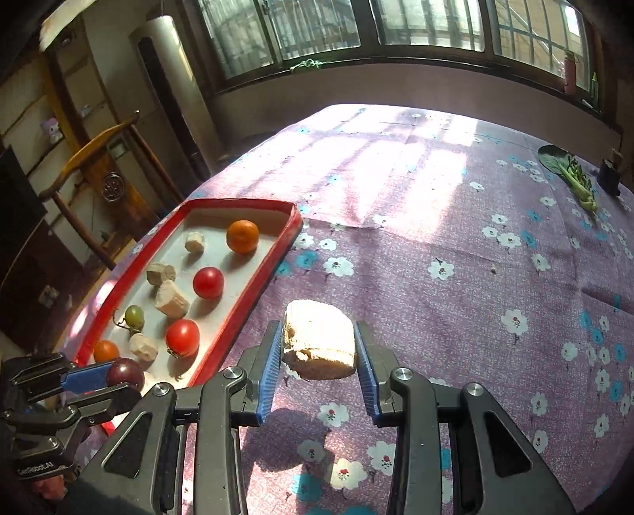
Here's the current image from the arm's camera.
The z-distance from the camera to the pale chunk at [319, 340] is 9.8 centimetres.
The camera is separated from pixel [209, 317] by 21.4 centimetres.
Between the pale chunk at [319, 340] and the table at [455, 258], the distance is 16.3 centimetres.
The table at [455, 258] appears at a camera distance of 19.5 centimetres.
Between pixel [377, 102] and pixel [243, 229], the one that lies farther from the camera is pixel [377, 102].
